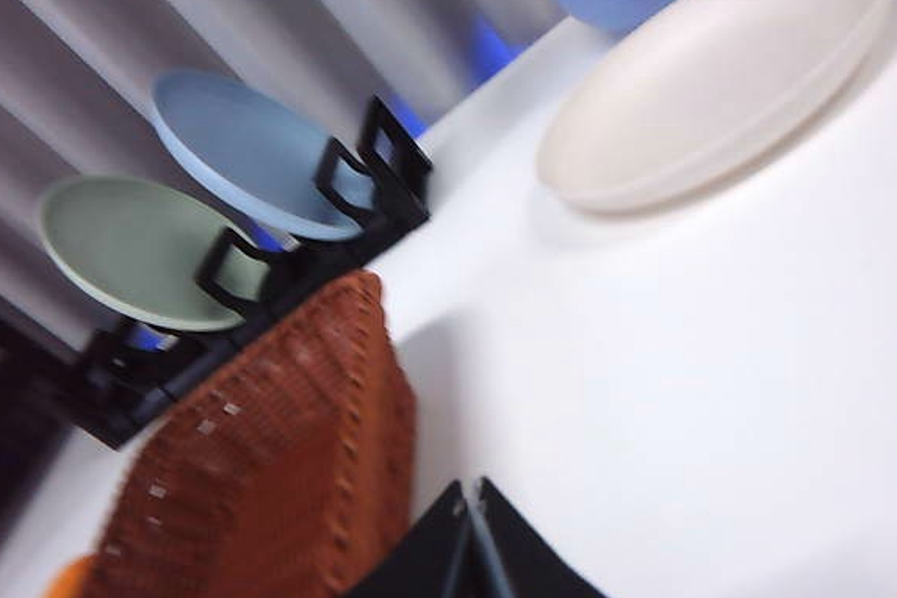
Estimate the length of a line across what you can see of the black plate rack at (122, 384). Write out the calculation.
Actual size: about 42.6 cm
Edge pixels: (81, 428), (416, 145)
Size in the image = sqrt((416 - 81)^2 + (428 - 145)^2) = 439 px
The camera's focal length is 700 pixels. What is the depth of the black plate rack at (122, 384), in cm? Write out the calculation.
Depth = focal length * actual size / size in the image = 700 * 42.6 / 439 = 67.9 cm
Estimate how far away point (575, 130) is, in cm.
45.6
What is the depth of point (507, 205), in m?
0.500
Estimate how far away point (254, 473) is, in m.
0.447
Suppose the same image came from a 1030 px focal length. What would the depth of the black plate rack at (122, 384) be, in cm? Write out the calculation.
Depth = focal length * actual size / size in the image = 1030 * 42.6 / 439 = 99.9 cm
